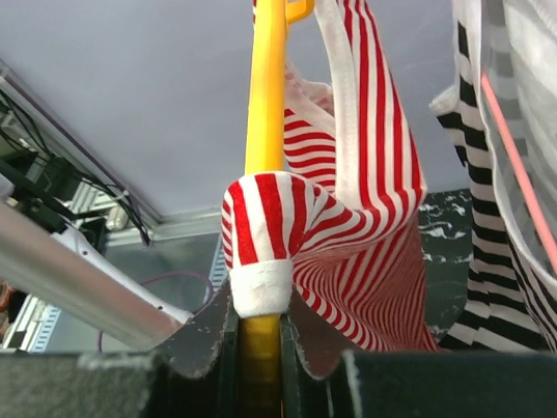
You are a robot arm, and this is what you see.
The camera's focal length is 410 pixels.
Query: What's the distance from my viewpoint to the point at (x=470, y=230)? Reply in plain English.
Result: The depth is 570 mm.
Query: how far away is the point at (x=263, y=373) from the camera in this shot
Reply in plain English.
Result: It's about 92 mm away.
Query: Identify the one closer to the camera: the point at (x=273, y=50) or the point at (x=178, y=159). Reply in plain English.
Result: The nearer one is the point at (x=273, y=50).
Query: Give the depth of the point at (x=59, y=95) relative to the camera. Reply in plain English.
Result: Estimated at 602 mm.
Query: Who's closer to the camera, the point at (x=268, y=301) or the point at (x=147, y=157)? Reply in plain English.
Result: The point at (x=268, y=301), I think.
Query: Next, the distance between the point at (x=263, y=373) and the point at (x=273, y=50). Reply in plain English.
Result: Just about 95 mm.
